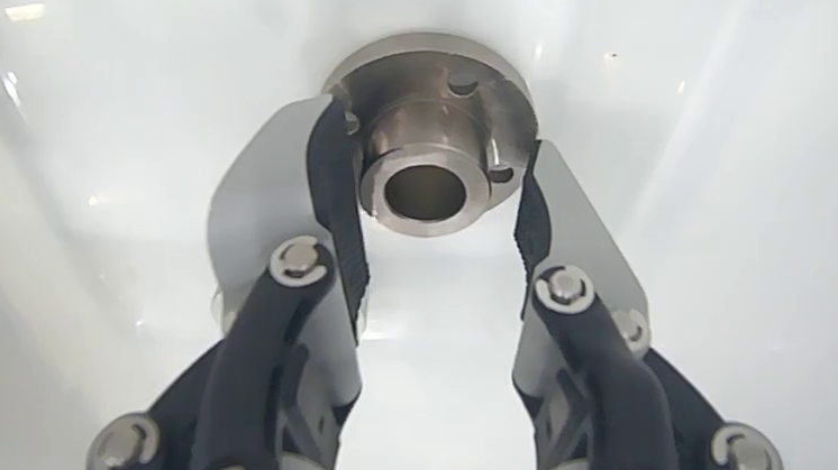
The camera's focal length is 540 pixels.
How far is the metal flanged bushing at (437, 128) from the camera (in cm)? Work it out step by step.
Real size ≈ 4.8 cm
Opposite edges: (407, 34), (469, 225)
Apparent size = √((469 - 407)² + (225 - 34)²) = 201 px
Distance = focal length × real size / apparent size = 540 × 4.8 / 201 = 12.9 cm
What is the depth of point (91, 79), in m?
0.13
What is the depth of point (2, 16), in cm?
11.9
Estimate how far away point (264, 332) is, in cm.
7.9
